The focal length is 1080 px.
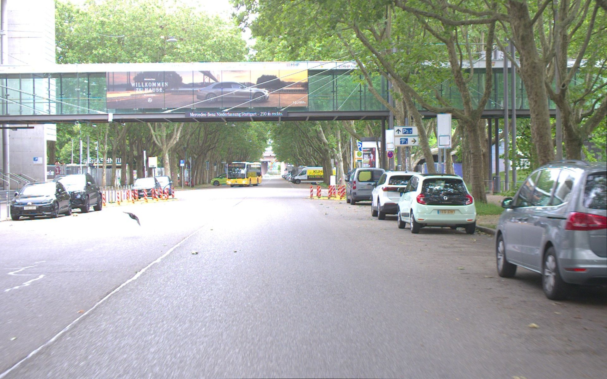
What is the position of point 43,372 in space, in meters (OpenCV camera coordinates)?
(-1.96, 1.41, 8.23)

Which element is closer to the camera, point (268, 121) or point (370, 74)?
point (370, 74)

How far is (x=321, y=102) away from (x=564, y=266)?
52.0m

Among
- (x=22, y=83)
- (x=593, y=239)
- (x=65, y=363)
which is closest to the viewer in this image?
(x=65, y=363)

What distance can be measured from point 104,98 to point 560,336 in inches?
2225

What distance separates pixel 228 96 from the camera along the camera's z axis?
64225 mm

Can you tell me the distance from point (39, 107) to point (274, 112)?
1399 centimetres

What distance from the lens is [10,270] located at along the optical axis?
57.3 feet

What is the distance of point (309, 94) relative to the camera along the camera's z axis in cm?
6455

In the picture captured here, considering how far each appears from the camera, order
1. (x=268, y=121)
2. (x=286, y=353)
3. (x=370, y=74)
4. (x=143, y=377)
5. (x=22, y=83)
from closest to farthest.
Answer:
(x=143, y=377) < (x=286, y=353) < (x=370, y=74) < (x=22, y=83) < (x=268, y=121)

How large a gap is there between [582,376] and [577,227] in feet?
14.7

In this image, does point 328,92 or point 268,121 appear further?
point 268,121

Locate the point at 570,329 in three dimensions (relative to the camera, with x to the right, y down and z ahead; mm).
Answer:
(2673, 1426, 10776)

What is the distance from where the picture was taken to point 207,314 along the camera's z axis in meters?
11.7

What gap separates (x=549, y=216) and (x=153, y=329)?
5.84 m

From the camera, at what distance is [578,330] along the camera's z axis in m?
10.9

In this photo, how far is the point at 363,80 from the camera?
5974cm

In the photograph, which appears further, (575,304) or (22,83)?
(22,83)

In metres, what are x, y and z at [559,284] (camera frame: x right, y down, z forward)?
(3.14, 1.20, 13.18)

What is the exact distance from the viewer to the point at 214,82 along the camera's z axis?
212ft

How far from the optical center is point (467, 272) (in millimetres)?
17031

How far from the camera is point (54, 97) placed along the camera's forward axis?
209 ft

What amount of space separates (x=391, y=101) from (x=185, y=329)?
4789 cm
